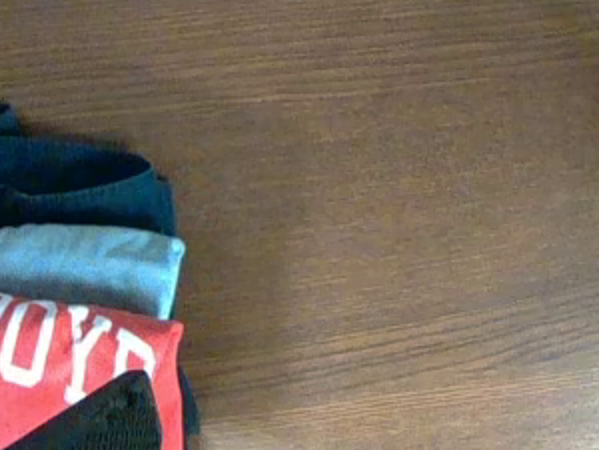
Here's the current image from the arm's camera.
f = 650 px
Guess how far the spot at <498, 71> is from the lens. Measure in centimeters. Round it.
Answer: 36
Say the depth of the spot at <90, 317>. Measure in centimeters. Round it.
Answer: 30
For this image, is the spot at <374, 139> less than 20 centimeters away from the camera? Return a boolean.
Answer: false
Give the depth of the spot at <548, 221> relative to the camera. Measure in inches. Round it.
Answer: 14
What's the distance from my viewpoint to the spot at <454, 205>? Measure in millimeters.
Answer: 373
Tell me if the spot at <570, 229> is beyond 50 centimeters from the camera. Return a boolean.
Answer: false
